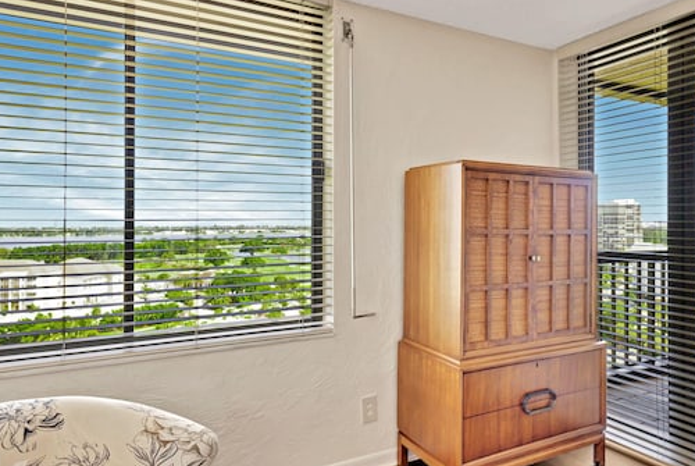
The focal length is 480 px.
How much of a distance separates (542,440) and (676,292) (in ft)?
3.20

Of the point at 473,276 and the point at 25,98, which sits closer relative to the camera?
the point at 25,98

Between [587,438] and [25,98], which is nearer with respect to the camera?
[25,98]

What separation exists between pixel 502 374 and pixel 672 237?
114cm

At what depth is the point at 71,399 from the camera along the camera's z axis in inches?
54.7

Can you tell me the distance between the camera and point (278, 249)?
2181 mm

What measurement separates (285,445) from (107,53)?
181 centimetres

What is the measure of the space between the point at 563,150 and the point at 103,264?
257 centimetres

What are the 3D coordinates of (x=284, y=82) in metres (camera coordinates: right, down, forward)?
(-0.30, -0.70, 2.22)

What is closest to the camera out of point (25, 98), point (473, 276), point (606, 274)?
point (25, 98)

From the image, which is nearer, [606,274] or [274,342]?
[274,342]

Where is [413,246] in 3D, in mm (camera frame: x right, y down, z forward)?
(322, 68, 2335)

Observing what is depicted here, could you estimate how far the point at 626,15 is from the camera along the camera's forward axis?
246 cm

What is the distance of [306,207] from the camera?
226cm

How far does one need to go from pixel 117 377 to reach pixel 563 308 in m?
1.98

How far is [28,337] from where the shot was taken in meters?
1.71

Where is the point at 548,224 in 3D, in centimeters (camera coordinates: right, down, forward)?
(92, -4, 222)

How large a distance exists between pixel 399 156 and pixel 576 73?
130cm

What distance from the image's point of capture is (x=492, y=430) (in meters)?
2.05

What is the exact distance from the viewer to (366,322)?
2.34 metres

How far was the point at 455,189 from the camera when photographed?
203cm

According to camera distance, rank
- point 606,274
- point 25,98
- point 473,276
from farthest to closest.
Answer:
point 606,274, point 473,276, point 25,98

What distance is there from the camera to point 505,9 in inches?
92.6
